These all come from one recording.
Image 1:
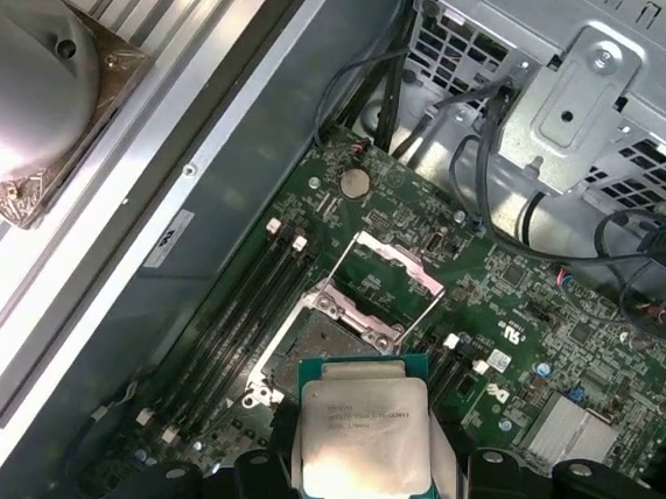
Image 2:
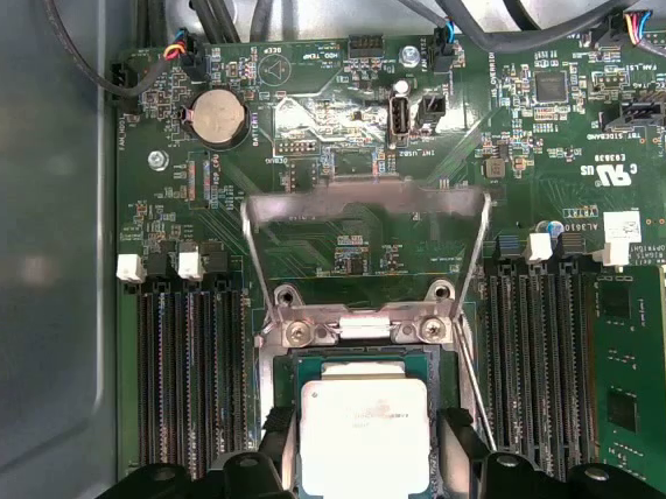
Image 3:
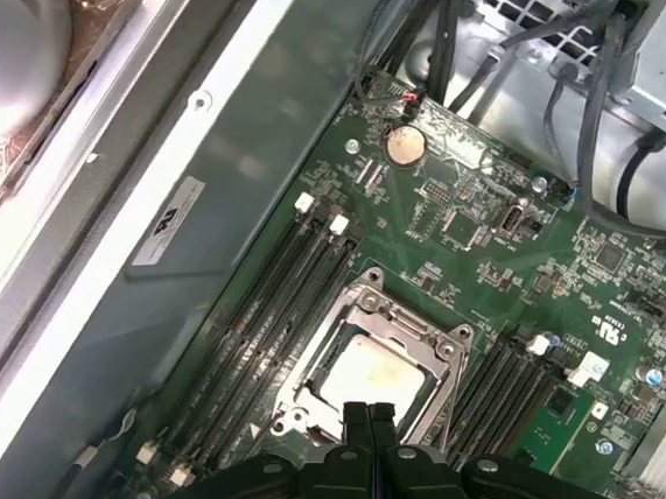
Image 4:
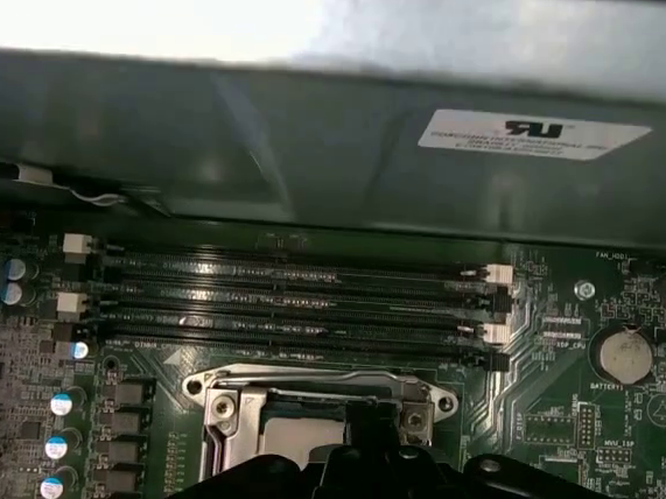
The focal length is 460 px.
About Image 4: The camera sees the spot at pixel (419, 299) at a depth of 17 centimetres.
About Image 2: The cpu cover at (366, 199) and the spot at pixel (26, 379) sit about 12 centimetres from each other.
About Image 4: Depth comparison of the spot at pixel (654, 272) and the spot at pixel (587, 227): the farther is the spot at pixel (654, 272).
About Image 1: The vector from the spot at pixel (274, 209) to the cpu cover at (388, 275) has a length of 9 centimetres.
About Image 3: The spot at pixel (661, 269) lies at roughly 24 centimetres from the camera.
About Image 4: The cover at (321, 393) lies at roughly 17 centimetres from the camera.
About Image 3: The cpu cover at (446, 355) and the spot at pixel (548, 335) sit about 5 centimetres from each other.
